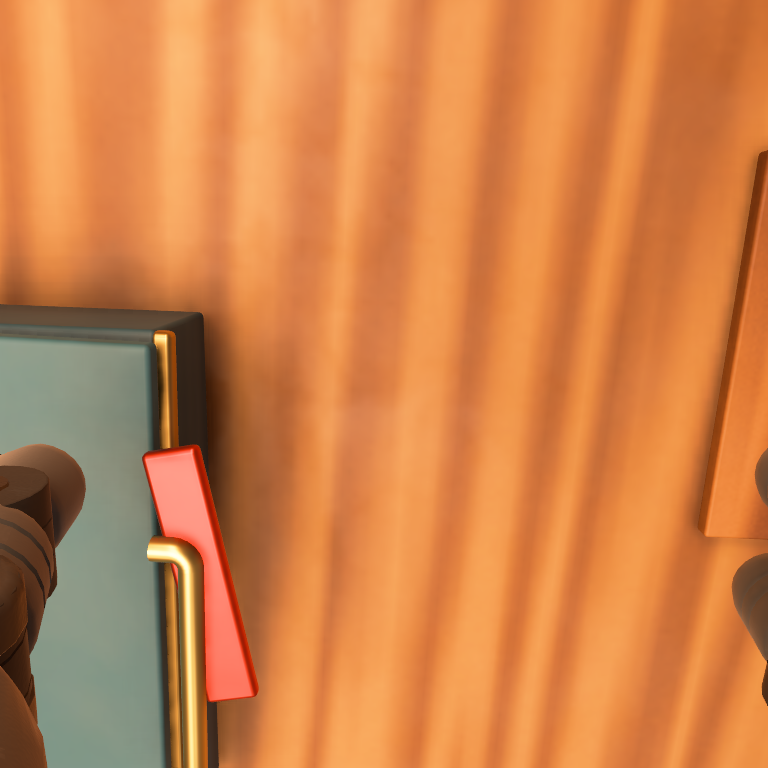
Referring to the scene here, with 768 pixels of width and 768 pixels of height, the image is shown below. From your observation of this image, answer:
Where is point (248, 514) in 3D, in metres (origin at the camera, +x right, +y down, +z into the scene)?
(-0.058, 0.056, 0.265)

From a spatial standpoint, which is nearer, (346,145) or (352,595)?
(346,145)

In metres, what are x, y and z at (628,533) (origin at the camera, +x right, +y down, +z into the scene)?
(0.104, 0.063, 0.260)

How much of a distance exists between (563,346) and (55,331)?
0.599ft

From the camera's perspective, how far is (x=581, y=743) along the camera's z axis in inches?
11.25

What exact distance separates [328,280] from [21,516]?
0.486ft

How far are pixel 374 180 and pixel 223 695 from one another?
0.189 m

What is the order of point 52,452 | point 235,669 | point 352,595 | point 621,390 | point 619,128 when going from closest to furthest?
point 52,452 < point 235,669 < point 619,128 < point 621,390 < point 352,595

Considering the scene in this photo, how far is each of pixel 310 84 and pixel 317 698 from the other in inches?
10.34

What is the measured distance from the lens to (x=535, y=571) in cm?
26.6

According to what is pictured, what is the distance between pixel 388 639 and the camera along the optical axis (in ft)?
0.908

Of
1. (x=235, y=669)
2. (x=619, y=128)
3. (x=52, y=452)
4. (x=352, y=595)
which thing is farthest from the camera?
(x=352, y=595)

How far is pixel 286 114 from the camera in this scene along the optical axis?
0.743 feet

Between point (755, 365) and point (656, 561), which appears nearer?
point (755, 365)

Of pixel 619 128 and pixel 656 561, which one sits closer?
pixel 619 128

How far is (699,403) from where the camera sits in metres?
0.246

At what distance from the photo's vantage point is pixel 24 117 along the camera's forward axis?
0.230m

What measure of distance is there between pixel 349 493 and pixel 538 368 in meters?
0.094

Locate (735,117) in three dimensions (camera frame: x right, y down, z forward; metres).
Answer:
(0.127, -0.096, 0.221)

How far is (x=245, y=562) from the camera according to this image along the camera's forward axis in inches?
10.64

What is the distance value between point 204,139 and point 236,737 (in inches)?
10.52

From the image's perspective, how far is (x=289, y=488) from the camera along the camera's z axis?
10.29 inches

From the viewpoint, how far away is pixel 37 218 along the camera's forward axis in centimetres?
23.9
